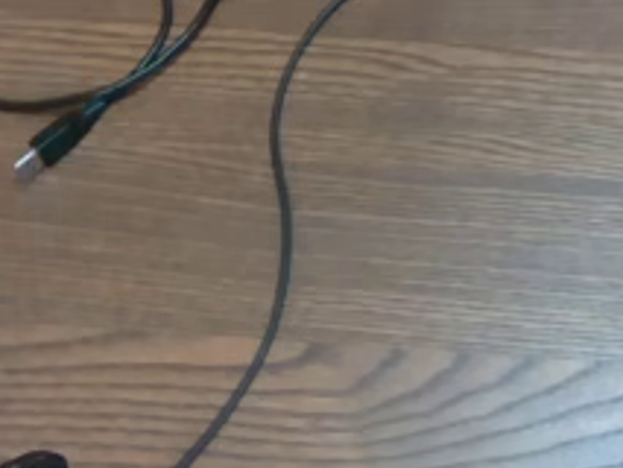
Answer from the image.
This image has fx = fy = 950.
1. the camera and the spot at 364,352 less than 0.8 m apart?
yes
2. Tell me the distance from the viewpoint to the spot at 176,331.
roughly 0.474 m
